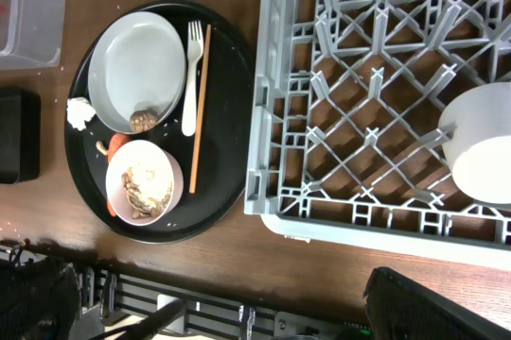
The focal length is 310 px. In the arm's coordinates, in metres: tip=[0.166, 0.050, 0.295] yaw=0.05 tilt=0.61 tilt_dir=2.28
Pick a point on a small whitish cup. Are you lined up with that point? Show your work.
Small whitish cup: pixel (484, 116)
Where the gripper would land if lowered vertically: (322, 207)
Offset right in the picture ≈ 0.130 m
Offset up in the picture ≈ 0.082 m
Picture right, in the arm's axes = (cos(yaw), sin(yaw)) = (cos(0.05), sin(0.05)) = (0.999, 0.050)
Picture up, in the arm's axes = (-sin(yaw), cos(yaw)) = (-0.050, 0.999)
Move = offset right · picture right + offset up · picture up = 0.130 · (0.999, 0.050) + 0.082 · (-0.050, 0.999) = (0.126, 0.088) m
New position = tip + move = (0.166, 0.050) + (0.126, 0.088) = (0.292, 0.138) m
Length of the move = √(0.126² + 0.088²) = 0.154 m
Lined up (within 0.02 m)? 0.154 ≥ 0.02, so no
